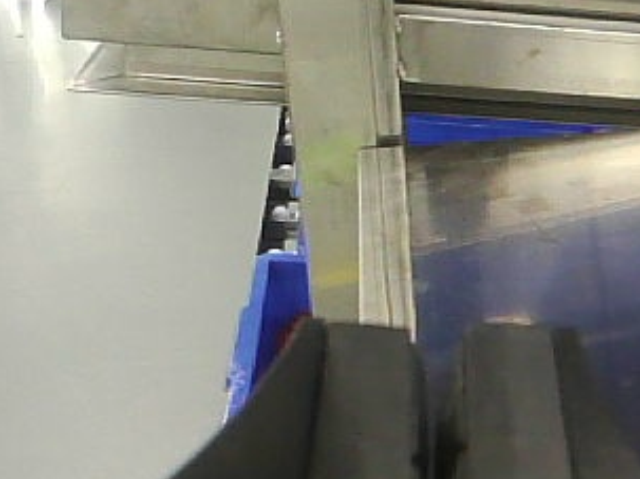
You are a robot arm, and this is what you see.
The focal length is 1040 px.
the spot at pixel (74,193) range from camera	87.6 in
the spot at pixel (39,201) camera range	86.8 in
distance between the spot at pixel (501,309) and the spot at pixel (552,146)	7.5 in
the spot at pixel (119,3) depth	24.2 in
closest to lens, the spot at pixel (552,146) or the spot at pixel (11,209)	The spot at pixel (552,146)
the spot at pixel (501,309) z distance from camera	15.6 in
